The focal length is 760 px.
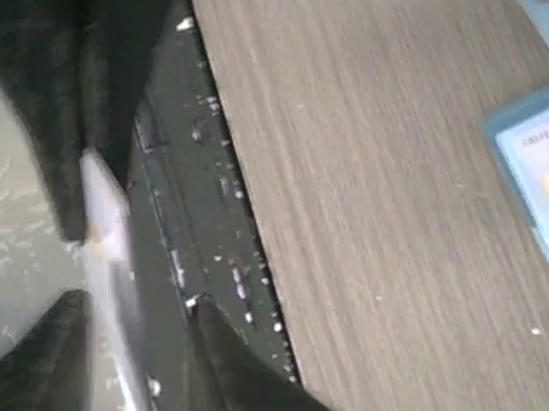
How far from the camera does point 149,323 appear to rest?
0.491m

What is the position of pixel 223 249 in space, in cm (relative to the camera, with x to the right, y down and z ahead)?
(-3.3, 2.8, 46.8)

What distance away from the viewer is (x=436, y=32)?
0.408 metres

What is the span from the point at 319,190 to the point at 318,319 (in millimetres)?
74

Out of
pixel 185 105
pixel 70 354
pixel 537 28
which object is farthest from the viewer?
pixel 185 105

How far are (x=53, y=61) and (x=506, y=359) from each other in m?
0.317

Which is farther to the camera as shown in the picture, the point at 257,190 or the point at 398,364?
the point at 257,190

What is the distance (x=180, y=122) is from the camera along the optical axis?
1.585 feet

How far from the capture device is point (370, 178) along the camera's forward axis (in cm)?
42.4

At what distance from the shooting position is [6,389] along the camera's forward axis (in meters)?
0.088

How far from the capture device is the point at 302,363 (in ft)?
1.455

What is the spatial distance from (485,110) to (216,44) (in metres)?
0.167

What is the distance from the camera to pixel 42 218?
0.535m

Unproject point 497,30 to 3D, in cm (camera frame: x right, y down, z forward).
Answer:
(10.7, -8.6, 39.4)

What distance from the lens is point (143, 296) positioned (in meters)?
0.494

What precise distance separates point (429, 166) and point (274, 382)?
12.84 inches

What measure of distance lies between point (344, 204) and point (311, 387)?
0.351ft

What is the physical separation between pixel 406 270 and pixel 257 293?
0.092m

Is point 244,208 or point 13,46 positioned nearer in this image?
point 13,46

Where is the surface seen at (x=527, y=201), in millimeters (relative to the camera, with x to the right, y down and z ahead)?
(117, -2, 380)

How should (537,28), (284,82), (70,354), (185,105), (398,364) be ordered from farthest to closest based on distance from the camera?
(185,105) > (284,82) > (398,364) > (537,28) > (70,354)

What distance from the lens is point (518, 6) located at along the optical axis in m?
0.390

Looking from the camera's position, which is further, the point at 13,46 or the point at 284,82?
the point at 284,82
